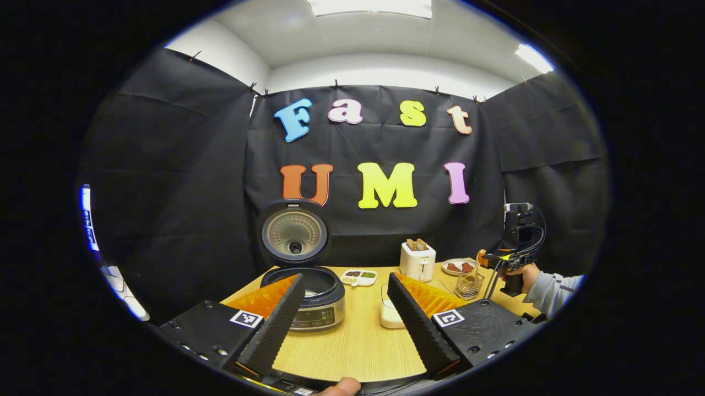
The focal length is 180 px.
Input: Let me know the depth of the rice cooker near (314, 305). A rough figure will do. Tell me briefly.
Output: Around 32 centimetres.
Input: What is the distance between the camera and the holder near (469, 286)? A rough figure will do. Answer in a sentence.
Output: The camera is 42 centimetres from the holder near (469, 286).
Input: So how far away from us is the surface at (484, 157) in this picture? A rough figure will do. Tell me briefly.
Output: 87 centimetres or so.
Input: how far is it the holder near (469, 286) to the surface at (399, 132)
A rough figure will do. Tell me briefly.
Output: Estimated: 98 centimetres.
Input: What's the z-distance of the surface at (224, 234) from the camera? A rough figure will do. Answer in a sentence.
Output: It's 79 centimetres away.
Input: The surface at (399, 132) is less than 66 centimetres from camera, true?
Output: nope
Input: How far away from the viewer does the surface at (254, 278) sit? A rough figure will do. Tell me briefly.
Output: Around 92 centimetres.
